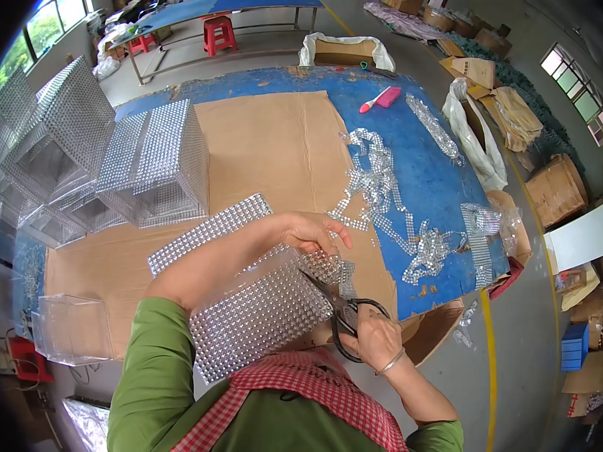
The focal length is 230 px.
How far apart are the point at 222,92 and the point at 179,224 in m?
0.606

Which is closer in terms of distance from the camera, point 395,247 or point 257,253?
point 257,253

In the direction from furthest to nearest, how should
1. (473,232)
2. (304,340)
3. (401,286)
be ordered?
(473,232) > (401,286) > (304,340)

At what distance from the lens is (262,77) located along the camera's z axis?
892 millimetres

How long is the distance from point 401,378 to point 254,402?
20.4 centimetres

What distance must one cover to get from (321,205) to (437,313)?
98.2 centimetres

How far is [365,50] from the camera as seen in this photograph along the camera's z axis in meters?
1.212

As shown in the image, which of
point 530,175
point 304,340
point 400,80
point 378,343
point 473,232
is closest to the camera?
point 378,343

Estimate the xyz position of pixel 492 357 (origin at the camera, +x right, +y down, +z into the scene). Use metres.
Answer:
(1.385, 0.971, 1.052)

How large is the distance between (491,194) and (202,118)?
1.325m

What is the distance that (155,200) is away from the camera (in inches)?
25.22

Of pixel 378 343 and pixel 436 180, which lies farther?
pixel 436 180

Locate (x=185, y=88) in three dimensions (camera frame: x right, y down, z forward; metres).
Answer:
(-0.545, -0.636, 0.836)

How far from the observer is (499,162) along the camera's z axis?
2.944ft

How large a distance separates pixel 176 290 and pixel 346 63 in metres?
1.510

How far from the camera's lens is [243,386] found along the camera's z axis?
0.701 feet

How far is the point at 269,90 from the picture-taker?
2.832ft

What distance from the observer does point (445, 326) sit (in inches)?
39.94

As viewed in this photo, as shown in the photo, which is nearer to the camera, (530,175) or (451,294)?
(451,294)

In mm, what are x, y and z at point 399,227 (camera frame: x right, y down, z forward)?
(317, 3, 704)

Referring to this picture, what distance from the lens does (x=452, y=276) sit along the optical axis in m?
0.654

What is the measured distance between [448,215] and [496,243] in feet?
0.962

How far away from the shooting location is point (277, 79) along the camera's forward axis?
89.3cm
